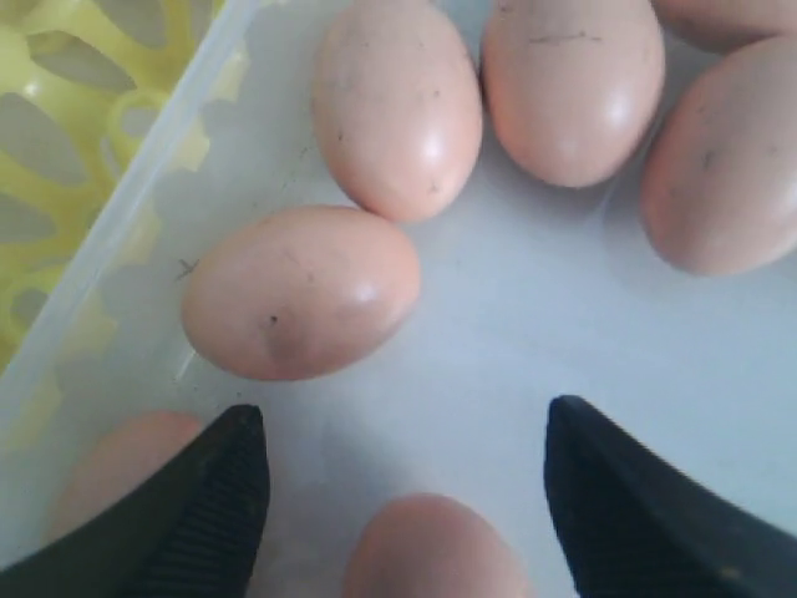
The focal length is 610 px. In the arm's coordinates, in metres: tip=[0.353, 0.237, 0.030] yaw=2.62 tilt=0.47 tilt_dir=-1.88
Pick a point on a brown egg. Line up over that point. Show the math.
Brown egg: pixel (308, 287)
Going straight down, the gripper lands at: (417, 415)
Offset right in the picture ≈ -0.022 m
Offset up in the picture ≈ 0.032 m
Picture right, in the arm's axes = (cos(yaw), sin(yaw)) = (cos(2.62), sin(2.62)) = (-0.867, 0.498)
Picture up, in the arm's axes = (-sin(yaw), cos(yaw)) = (-0.498, -0.867)
Move = offset right × picture right + offset up × picture up = -0.022 × (-0.867, 0.498) + 0.032 × (-0.498, -0.867) = (0.003, -0.039) m
New position = tip + move = (0.353, 0.237) + (0.003, -0.039) = (0.356, 0.198) m
Distance to move = √(0.003² + (-0.039)²) = 0.039 m
Lined up already (within 0.02 m)? 0.039 ≥ 0.02, so no
